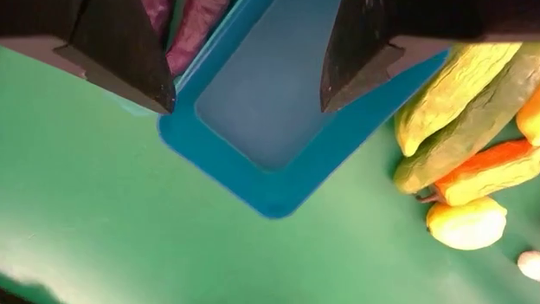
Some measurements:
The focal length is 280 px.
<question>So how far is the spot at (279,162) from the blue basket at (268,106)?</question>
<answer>5.8 cm</answer>
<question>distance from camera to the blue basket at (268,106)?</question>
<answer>26.8 cm</answer>
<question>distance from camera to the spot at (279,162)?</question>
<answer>28.7 cm</answer>
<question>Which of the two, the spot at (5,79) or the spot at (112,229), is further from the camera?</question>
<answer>the spot at (112,229)</answer>
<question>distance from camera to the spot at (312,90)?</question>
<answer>26.3 cm</answer>
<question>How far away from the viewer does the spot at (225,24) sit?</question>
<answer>17.7 cm</answer>
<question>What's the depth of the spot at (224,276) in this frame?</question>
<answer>34.5 cm</answer>
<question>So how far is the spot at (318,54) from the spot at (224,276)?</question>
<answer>27.7 cm</answer>
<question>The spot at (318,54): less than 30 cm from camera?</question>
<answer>yep</answer>
